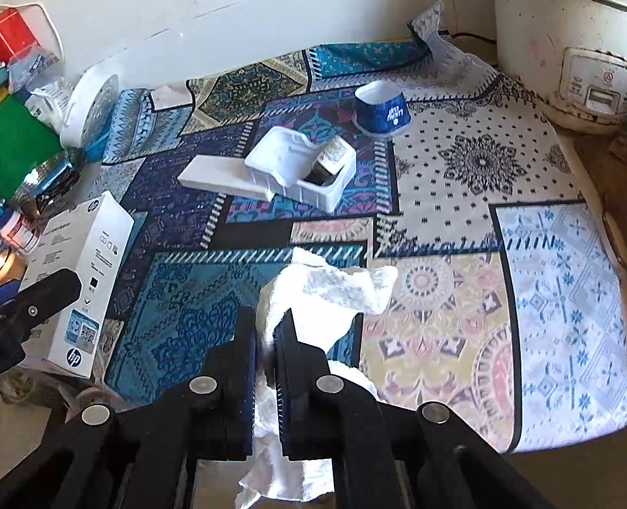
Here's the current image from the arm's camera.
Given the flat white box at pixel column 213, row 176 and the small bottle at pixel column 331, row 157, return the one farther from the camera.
Looks like the flat white box.

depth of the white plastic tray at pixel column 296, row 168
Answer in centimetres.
The depth is 36.8 centimeters.

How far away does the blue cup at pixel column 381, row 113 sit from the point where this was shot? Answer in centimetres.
I'd say 37.1 centimeters.

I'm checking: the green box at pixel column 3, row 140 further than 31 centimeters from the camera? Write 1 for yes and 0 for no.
1

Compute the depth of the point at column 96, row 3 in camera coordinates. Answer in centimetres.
Around 41.2 centimeters.

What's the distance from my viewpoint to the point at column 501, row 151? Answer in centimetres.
It's 34.4 centimeters away.

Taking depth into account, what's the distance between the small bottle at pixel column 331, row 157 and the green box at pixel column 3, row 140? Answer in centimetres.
63.3 centimeters or so.

